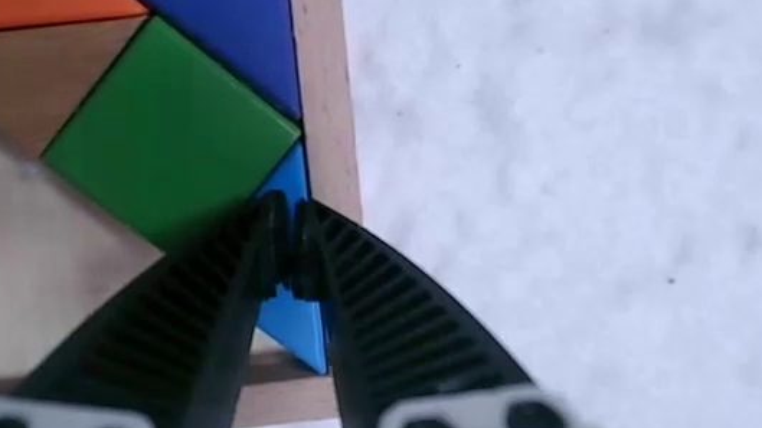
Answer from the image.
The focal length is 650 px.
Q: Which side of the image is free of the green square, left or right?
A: Right
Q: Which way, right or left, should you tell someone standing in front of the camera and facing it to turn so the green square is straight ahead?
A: Right
